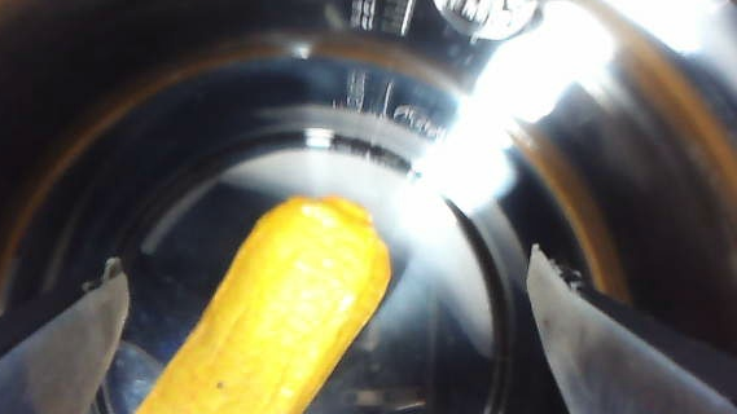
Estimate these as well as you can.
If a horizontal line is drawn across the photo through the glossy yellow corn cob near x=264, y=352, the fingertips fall above it.
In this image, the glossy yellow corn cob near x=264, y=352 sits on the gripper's left.
